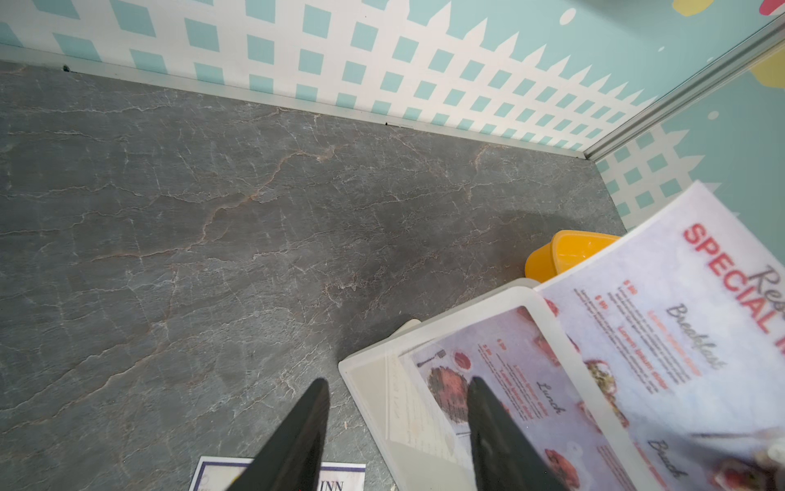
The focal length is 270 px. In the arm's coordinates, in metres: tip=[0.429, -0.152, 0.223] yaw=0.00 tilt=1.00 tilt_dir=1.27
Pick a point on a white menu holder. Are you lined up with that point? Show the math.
White menu holder: pixel (426, 461)
Going straight down, the gripper lands at: (306, 387)
Gap right in the picture ~ 0.093 m
Gap up in the picture ~ -0.050 m
Picture right, in the arm's axes = (cos(yaw), sin(yaw)) = (cos(0.00), sin(0.00)) = (1.000, 0.000)
Picture up, in the arm's axes = (-sin(yaw), cos(yaw)) = (0.000, 1.000)
Move = gap right * picture right + gap up * picture up = 0.093 * (1.000, 0.000) + (-0.050) * (0.000, 1.000) = (0.093, -0.050) m
Target = tip + move = (0.429, -0.152) + (0.093, -0.050) = (0.522, -0.202) m
Length of the move = sqrt(0.093**2 + (-0.050)**2) = 0.106 m
Lined up (within 0.02 m)? 0.106 >= 0.02, so no
